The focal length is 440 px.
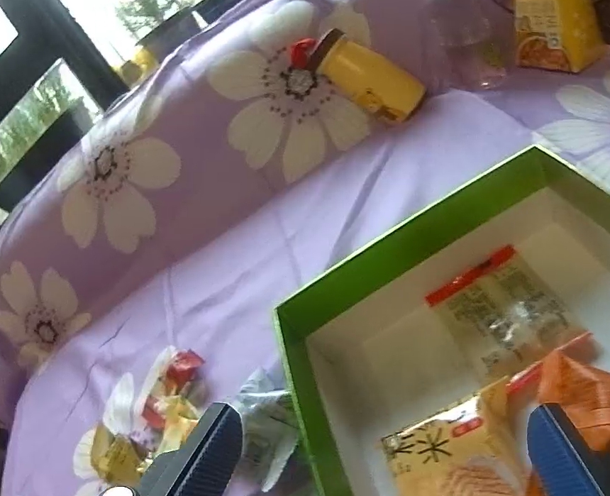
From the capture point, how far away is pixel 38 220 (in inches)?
24.47

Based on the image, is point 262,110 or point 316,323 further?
point 262,110

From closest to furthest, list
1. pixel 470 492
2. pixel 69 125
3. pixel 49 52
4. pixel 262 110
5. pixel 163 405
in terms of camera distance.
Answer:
pixel 470 492, pixel 163 405, pixel 262 110, pixel 49 52, pixel 69 125

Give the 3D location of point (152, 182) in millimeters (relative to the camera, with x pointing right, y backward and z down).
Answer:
(-215, -583, -94)

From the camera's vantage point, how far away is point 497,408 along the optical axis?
0.199 metres

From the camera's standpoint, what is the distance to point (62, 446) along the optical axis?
1.463 feet

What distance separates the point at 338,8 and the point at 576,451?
564 millimetres

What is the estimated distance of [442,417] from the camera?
0.201 meters

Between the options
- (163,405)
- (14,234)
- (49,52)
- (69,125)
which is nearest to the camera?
(163,405)

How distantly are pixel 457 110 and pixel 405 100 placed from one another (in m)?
0.071

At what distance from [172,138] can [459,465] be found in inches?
20.68

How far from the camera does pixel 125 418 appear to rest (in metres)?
0.412

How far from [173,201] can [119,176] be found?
0.091 m

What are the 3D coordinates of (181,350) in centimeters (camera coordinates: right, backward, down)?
(-12.8, -42.8, 10.1)

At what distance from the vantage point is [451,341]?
264 mm

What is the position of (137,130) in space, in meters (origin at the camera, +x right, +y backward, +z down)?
(-0.237, -0.567, -0.164)

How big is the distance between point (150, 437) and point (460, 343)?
299mm

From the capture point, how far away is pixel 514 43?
1.475 ft

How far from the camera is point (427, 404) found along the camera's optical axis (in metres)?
0.243

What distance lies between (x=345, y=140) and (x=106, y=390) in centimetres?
42.2

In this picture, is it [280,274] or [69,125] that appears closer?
[280,274]

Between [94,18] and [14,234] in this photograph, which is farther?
[94,18]

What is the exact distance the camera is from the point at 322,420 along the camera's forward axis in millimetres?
224
